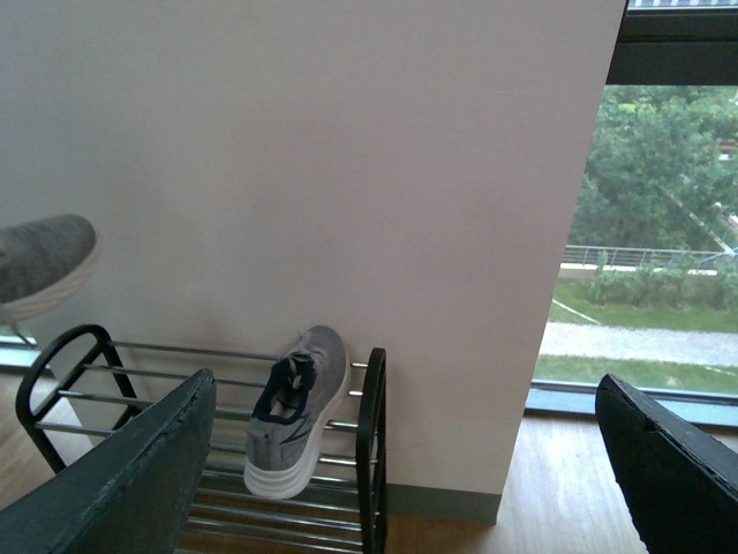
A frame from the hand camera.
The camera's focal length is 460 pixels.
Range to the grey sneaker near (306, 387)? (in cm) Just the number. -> 55.8
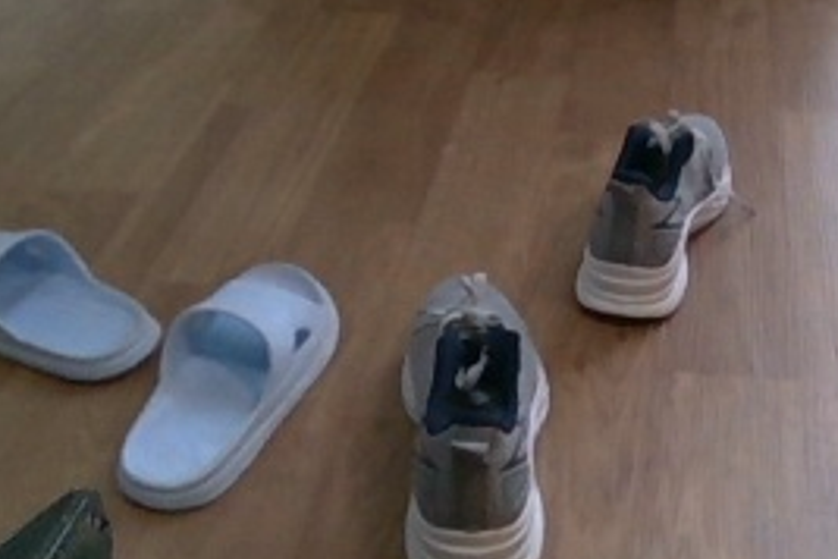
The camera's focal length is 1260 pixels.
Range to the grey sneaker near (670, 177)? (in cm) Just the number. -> 97.1
